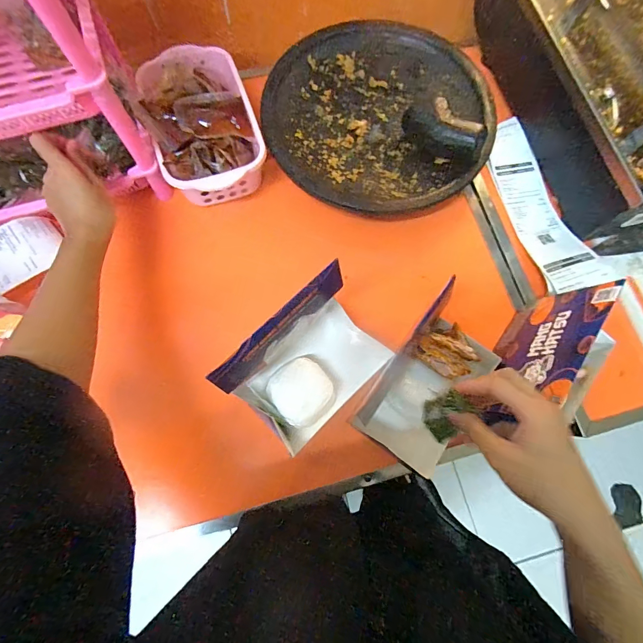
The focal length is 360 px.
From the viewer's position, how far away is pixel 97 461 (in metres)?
0.310

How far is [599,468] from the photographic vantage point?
137.7 cm

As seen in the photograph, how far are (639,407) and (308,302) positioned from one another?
486 millimetres

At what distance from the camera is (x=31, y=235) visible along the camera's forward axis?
0.490 metres

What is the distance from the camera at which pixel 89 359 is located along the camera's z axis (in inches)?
14.76

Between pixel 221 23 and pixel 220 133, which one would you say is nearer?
pixel 220 133

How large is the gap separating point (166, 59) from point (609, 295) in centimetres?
64.9

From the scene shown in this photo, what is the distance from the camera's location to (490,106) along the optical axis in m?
0.557

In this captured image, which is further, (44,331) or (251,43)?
(251,43)

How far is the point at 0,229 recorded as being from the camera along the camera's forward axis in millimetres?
476

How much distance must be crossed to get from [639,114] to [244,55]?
66.4 cm

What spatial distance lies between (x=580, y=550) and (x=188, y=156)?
57.7 cm

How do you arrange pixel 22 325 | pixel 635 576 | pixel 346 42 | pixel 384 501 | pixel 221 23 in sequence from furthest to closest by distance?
pixel 221 23
pixel 346 42
pixel 384 501
pixel 22 325
pixel 635 576

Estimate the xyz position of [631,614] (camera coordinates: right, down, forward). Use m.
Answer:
(0.212, 0.200, 0.246)

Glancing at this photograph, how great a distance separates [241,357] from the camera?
1.142ft

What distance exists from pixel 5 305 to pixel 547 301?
66.4 cm

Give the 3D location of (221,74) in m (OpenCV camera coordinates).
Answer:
(-0.149, -0.369, 0.545)

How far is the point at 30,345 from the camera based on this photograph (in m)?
0.338

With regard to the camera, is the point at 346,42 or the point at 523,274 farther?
the point at 346,42

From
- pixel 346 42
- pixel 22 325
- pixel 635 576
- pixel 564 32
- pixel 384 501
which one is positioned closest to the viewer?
pixel 635 576

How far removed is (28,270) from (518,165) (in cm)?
73.9

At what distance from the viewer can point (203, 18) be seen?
2.089 ft

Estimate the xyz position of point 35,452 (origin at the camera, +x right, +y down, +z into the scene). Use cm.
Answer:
(-21.5, 9.9, 27.2)
